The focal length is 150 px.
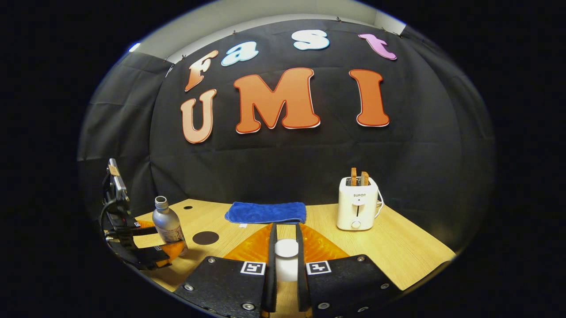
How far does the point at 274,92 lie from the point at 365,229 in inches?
25.23

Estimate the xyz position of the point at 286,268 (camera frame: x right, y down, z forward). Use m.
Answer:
(0.001, 0.087, 0.073)

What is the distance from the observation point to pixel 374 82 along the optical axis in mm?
382

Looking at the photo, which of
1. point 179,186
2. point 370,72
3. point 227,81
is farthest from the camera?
point 179,186

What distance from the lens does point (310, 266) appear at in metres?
0.063

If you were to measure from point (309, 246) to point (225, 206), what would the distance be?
0.627m

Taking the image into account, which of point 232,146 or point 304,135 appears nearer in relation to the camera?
point 304,135

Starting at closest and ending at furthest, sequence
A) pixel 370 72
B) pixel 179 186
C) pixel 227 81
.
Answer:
pixel 370 72, pixel 227 81, pixel 179 186

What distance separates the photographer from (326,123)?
48.1cm

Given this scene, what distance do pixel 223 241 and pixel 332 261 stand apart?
399 mm

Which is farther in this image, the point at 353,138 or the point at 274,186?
the point at 274,186

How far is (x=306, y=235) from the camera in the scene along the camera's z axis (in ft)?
0.376

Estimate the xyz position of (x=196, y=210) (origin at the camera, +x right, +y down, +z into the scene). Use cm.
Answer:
(-42.9, 26.7, 54.7)

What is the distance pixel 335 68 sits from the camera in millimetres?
416

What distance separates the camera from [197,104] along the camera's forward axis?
577 mm

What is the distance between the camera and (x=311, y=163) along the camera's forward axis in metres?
0.528

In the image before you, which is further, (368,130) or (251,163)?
(251,163)

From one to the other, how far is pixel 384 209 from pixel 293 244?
19.95 inches

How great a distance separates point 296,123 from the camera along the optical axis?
1.648 ft

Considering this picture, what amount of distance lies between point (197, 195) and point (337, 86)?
93.2 cm

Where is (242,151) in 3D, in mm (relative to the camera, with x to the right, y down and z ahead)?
(-177, -56, 572)

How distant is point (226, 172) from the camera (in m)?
0.611

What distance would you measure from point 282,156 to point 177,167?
23.73 inches
